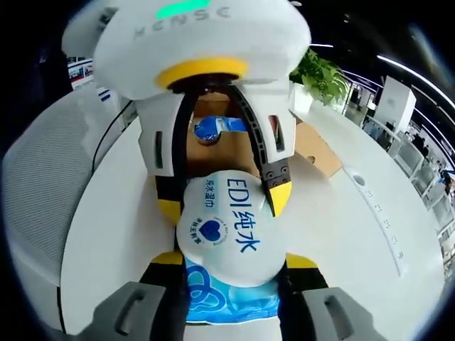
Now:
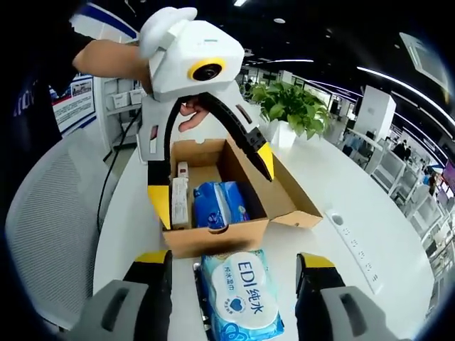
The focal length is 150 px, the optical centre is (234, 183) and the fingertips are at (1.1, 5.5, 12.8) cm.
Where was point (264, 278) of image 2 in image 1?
[263, 202]
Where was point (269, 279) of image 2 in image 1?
[269, 205]
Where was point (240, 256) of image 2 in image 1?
[233, 173]
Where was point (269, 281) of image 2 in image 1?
[270, 208]
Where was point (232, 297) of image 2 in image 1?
[206, 217]
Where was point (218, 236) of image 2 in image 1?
[209, 149]
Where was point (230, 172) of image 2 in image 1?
[236, 114]
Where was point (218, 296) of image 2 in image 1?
[186, 213]
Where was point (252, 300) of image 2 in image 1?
[240, 227]
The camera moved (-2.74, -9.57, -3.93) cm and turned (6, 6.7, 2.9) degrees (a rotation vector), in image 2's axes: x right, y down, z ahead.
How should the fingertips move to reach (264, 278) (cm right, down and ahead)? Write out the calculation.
Match in image 1: (263, 202)
Lens distortion: too large to triangulate
Estimated depth ≈ 16.6 cm
Right of the camera ≈ 4.0 cm
Down from the camera ≈ 12.4 cm
From the fingertips = (right, down, depth) - fingertips = (4.0, 12.4, 16.6) - (1.1, 5.5, 12.8) = (2.9, 6.9, 3.8) cm
If I closed now, would that point be between the fingertips? no
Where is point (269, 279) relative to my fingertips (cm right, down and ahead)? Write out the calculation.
Match in image 1: (269, 205)
Lens distortion: too large to triangulate
Estimated depth ≈ 17.0 cm
Right of the camera ≈ 4.8 cm
Down from the camera ≈ 13.1 cm
From the fingertips = (right, down, depth) - fingertips = (4.8, 13.1, 17.0) - (1.1, 5.5, 12.8) = (3.7, 7.6, 4.2) cm
If I closed now, would that point be between the fingertips? no
